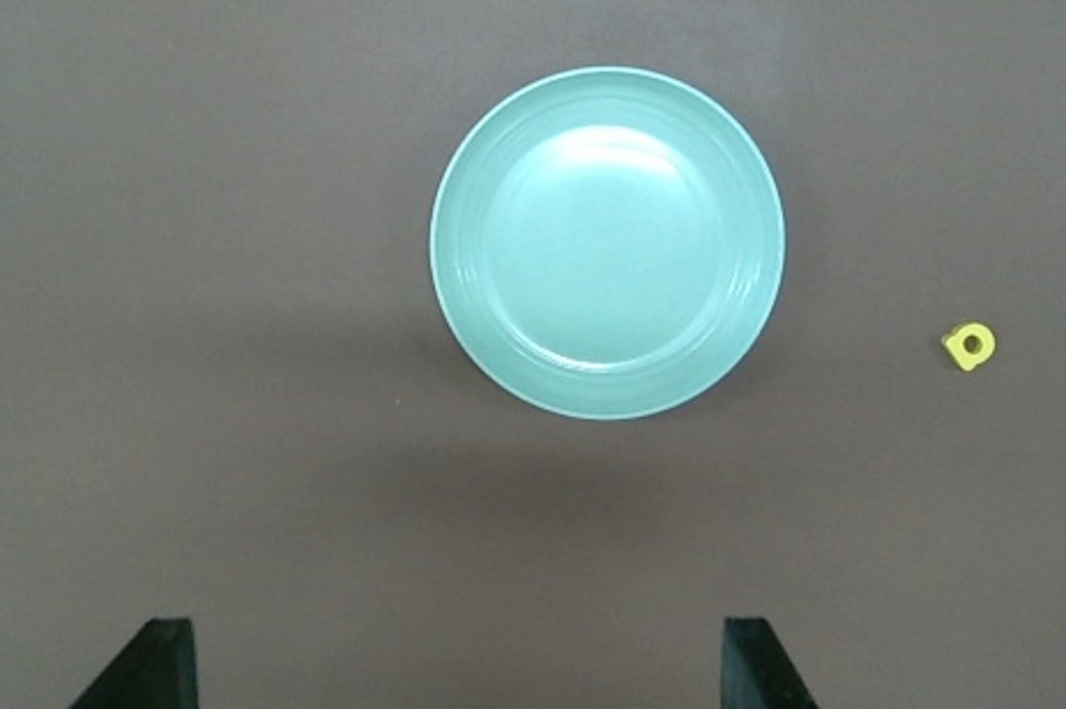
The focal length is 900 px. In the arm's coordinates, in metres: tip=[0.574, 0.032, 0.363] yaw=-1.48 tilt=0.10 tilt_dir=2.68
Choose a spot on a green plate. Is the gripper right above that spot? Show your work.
Green plate: at (606, 245)
Where the gripper would land: (532, 301)
Gap right in the picture ≈ 0.043 m
Gap up in the picture ≈ 0.031 m
Picture right, in the arm's axes = (cos(yaw), sin(yaw)) = (cos(-1.48), sin(-1.48)) = (0.091, -0.996)
Picture up, in the arm's axes = (-sin(yaw), cos(yaw)) = (0.996, 0.091)
Move = gap right × picture right + gap up × picture up = 0.043 × (0.091, -0.996) + 0.031 × (0.996, 0.091) = (0.035, -0.040) m
New position = tip + move = (0.574, 0.032) + (0.035, -0.040) = (0.609, -0.008) m
Distance to move = √(0.035² + (-0.040)²) = 0.053 m
Lined up (within 0.02 m)? 0.053 ≥ 0.02, so no
